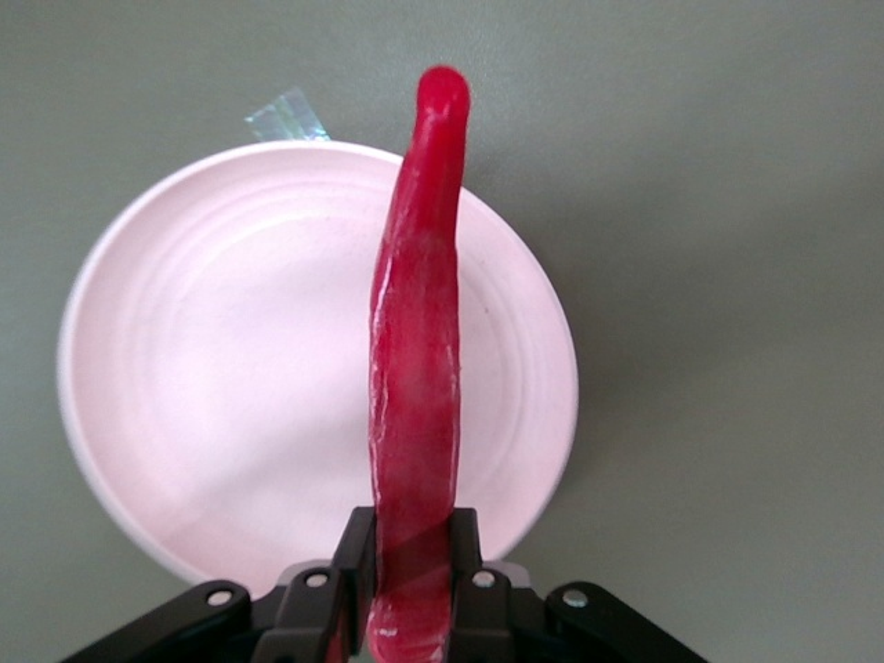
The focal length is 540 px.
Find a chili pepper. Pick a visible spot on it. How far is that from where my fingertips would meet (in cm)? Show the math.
Where the fingertips would meet: at (412, 539), depth ≈ 16.4 cm
Chili pepper: at (416, 334), depth ≈ 13.6 cm
Forward = object depth - fingertip depth = 13.6 - 16.4 = -2.8 cm
Right of the fingertips ≈ 0.3 cm
Down from the fingertips ≈ -6.3 cm
Distance = √(forward² + right² + down²) = √((-2.8)² + 0.3² + (-6.3)²) = 6.9 cm
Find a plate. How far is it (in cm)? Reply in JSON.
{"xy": [213, 346], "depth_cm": 22.5}
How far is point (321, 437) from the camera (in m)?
0.239
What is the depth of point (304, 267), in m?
0.218
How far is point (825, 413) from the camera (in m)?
0.252
